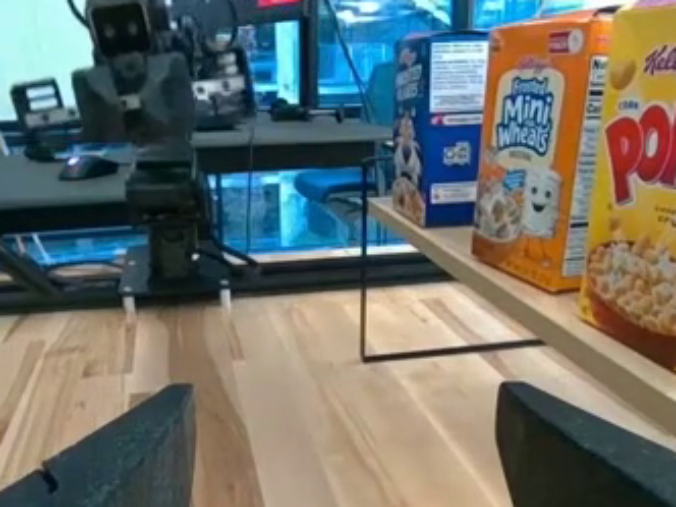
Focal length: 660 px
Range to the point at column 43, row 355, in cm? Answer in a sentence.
The point at column 43, row 355 appears at a camera distance of 60.2 cm.
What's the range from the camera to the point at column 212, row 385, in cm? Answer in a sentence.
Seen from the camera, the point at column 212, row 385 lies at a depth of 54.6 cm.
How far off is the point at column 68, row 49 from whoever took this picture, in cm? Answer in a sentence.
The point at column 68, row 49 lies at roughly 302.9 cm from the camera.
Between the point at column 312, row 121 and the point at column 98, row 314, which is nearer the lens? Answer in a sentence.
Weighing the point at column 98, row 314 against the point at column 312, row 121 for camera distance, the nearer is the point at column 98, row 314.
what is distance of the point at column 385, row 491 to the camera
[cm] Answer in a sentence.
The camera depth at the point at column 385, row 491 is 40.8 cm.
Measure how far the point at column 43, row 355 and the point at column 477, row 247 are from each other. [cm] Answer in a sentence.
The vector from the point at column 43, row 355 to the point at column 477, row 247 has a length of 43.6 cm.
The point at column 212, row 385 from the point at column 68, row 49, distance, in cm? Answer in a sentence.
From the point at column 212, row 385 to the point at column 68, row 49 it is 293.3 cm.
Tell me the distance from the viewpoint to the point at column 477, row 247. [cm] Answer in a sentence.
Measured from the camera, the point at column 477, row 247 is 36.9 cm away.
